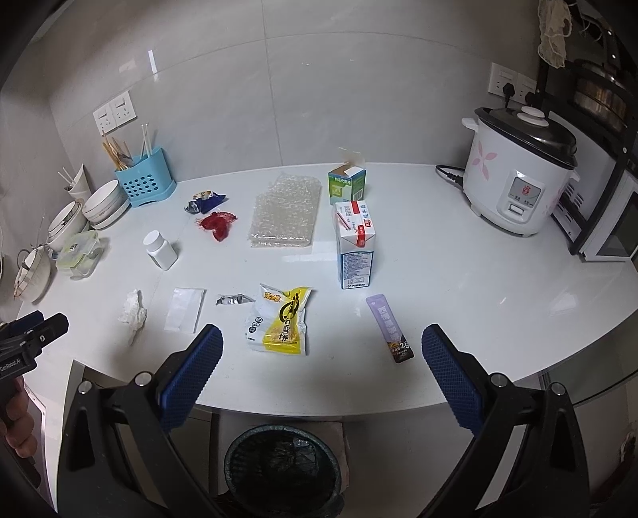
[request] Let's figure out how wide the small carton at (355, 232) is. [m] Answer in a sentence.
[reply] The width across the small carton at (355, 232) works out to 0.044 m.
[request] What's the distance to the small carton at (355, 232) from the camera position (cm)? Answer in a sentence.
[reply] Along the camera's viewing axis, the small carton at (355, 232) is 27.4 cm out.
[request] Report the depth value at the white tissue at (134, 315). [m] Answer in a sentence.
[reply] The range from the camera to the white tissue at (134, 315) is 0.329 m.
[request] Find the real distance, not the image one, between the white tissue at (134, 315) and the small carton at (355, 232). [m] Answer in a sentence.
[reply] distance from the white tissue at (134, 315) to the small carton at (355, 232) is roughly 0.397 m
